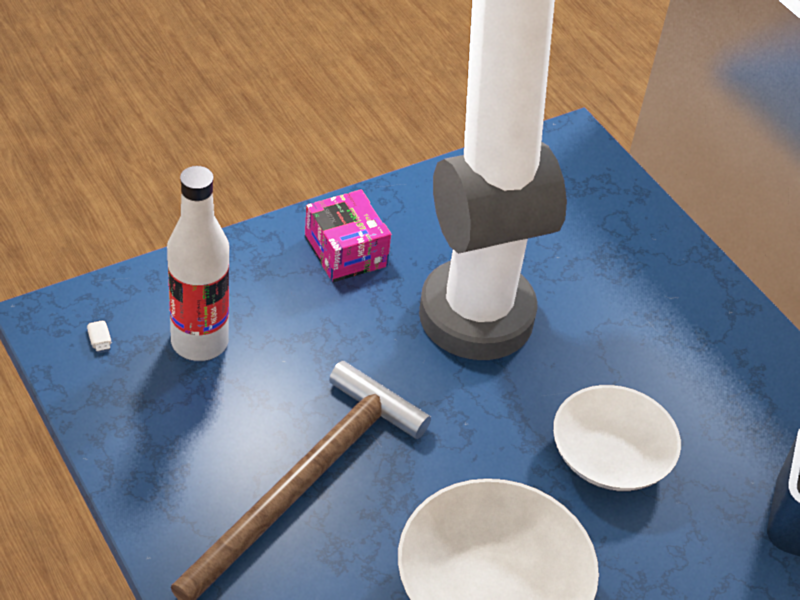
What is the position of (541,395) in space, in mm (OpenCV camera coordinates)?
(147, 99, 1542)

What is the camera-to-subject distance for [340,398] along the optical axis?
1516mm

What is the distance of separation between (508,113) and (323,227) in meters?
0.312

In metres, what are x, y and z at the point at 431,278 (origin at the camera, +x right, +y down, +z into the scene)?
(0.034, -0.023, 1.593)

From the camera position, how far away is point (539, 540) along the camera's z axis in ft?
4.600

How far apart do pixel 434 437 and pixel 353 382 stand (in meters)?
0.099

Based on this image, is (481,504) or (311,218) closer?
(481,504)

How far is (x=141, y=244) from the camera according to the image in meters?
2.929

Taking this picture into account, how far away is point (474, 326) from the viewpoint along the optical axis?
1552 mm

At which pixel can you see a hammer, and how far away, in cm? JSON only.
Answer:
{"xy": [304, 473], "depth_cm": 141.9}

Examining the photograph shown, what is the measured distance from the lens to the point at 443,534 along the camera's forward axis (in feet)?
4.582

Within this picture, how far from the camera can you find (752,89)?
174.6 centimetres

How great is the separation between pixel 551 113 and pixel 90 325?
6.366 feet

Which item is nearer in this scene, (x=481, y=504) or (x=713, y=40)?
(x=481, y=504)

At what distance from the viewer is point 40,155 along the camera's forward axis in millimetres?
3076

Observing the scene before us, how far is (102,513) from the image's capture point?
4.586 feet

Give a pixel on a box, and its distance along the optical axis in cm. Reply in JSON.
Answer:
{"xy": [347, 235], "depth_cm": 160.2}

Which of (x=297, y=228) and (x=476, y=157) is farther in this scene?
(x=297, y=228)

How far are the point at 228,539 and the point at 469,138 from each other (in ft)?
1.443
